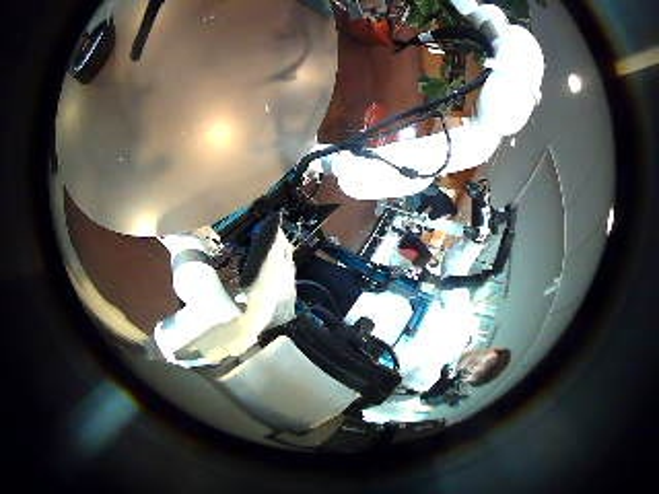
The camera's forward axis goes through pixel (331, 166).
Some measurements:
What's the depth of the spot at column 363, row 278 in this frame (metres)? 0.673 m.
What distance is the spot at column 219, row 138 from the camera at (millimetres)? 274 mm.
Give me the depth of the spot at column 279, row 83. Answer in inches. 13.7 in.
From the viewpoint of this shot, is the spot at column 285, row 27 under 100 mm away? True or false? False.
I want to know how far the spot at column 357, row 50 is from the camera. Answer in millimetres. 1677 mm.
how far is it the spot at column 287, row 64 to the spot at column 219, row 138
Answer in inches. 9.9 in.
